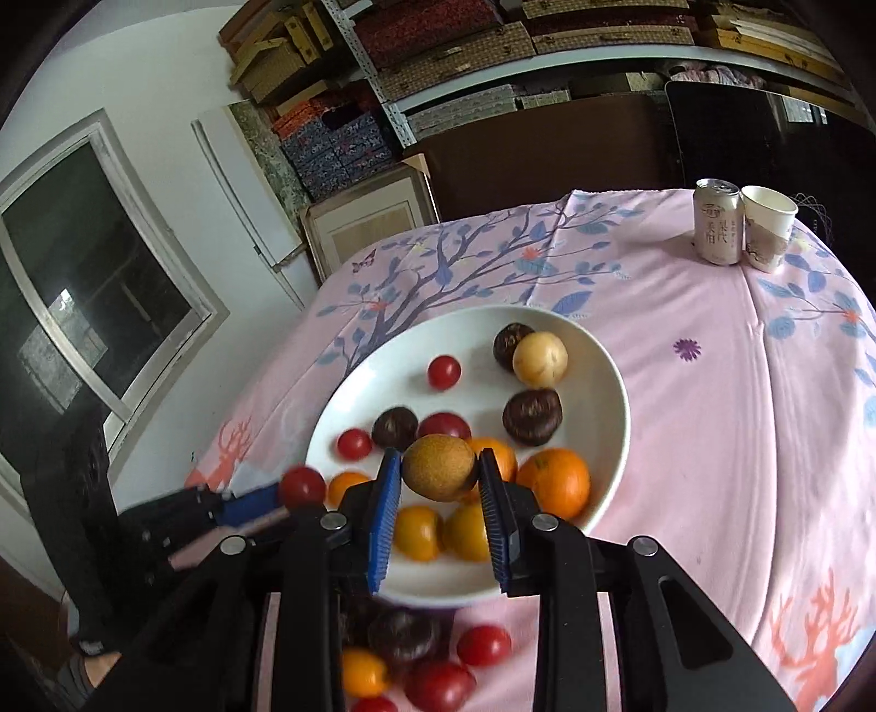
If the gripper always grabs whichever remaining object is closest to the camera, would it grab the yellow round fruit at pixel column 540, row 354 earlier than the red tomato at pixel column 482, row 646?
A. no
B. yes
A
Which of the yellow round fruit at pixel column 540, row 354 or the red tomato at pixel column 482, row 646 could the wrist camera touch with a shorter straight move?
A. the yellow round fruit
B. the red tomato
B
